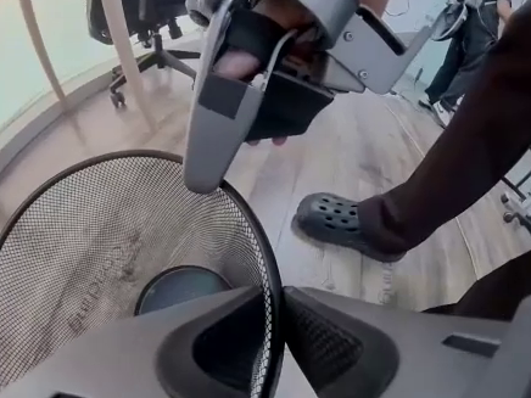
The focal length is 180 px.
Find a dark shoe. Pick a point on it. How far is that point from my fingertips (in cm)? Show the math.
Where the fingertips would meet: pixel (286, 280), depth: about 11.0 cm
Dark shoe: pixel (345, 225), depth: about 36.0 cm
Forward = object depth - fingertip depth = 36.0 - 11.0 = 25.0 cm
Right of the fingertips: about 13.9 cm
Down from the fingertips: about 0.7 cm
Distance = sqrt(forward^2 + right^2 + down^2) = sqrt(25.0^2 + 13.9^2 + 0.7^2) = 28.6 cm
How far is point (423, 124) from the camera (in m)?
1.022
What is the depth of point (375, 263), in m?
0.386
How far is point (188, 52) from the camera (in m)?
0.809
